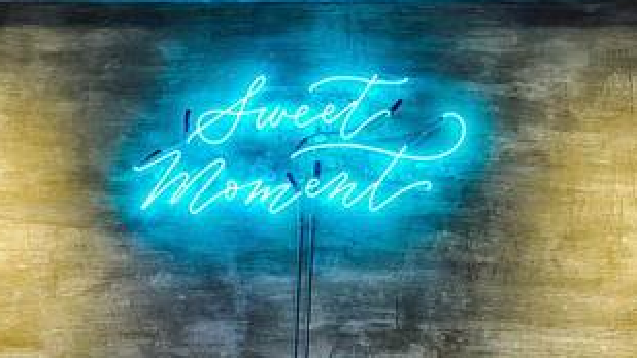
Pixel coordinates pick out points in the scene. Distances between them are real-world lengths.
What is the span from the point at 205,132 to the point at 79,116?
0.53m

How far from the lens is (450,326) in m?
8.20

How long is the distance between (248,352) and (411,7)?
1607 mm

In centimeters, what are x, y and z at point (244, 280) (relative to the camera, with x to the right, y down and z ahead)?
(-31, 42, 821)

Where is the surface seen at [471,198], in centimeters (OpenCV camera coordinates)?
(64, 8, 826)

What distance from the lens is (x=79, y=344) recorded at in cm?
818

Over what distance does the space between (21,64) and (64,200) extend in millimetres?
603

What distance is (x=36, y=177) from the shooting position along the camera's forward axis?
27.0 ft

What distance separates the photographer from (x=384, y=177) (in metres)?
8.24

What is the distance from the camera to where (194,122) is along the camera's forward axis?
8.26 meters

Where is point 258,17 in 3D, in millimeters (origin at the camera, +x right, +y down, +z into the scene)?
(-252, -680, 8327)

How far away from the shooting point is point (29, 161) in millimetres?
8240

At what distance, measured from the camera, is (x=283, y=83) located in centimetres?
828

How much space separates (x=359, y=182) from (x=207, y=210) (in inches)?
25.5

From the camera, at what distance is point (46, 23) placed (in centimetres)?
832

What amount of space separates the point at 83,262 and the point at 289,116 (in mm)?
1054

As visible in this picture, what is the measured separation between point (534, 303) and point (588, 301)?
223 mm

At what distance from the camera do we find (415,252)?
324 inches
